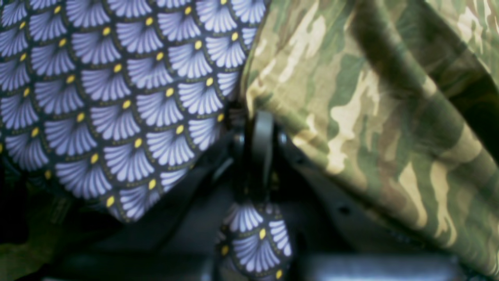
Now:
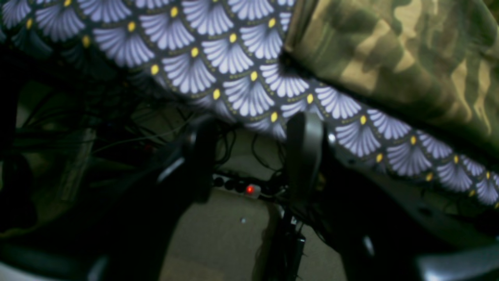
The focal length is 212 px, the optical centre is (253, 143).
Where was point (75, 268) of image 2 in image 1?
on the gripper
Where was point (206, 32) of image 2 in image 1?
[155, 123]
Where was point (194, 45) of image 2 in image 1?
[138, 136]
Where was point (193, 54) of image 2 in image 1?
[136, 145]
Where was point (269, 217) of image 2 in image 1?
hidden
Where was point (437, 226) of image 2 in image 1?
on the gripper
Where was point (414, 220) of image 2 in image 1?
on the gripper
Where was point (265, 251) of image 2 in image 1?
out of view
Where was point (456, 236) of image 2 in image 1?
on the gripper
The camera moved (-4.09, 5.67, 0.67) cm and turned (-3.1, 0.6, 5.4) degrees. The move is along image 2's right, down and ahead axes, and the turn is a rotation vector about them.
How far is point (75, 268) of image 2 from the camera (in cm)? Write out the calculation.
Match in image 1: it moves with the camera, so can't triangulate
Depth: about 4.1 cm
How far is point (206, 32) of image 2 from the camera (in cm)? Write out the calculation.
Match in image 1: (155, 123)
Lens distortion: small
With the camera's turn undone = (155, 123) rotated by (3.1, -0.6, -5.4) degrees = (150, 121)
Parallax in y = 121 - 32 = 89 px
Pixels from centre = 121 - 143 = -22 px
Depth = (focal length * move down - pixels from centre * move ahead) / parallax = (212 * 5.67 - (-22) * 0.67) / 89 = (1202.04 - (-14.74)) / 89 = 1216.78 / 89 = 13.7 cm
